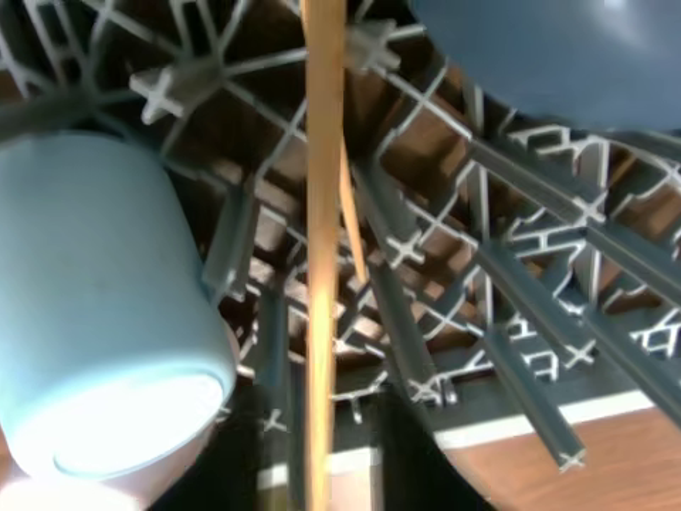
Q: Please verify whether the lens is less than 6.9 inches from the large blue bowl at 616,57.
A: Yes
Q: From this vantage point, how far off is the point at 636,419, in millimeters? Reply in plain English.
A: The camera is separated from the point at 636,419 by 314 millimeters.
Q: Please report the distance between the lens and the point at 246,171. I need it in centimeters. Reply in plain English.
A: The point at 246,171 lies at roughly 20.2 centimeters from the camera.
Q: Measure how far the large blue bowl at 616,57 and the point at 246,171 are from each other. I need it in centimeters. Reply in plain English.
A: A straight line from the large blue bowl at 616,57 to the point at 246,171 would be 14.1 centimeters long.
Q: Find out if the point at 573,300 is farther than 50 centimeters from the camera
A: No
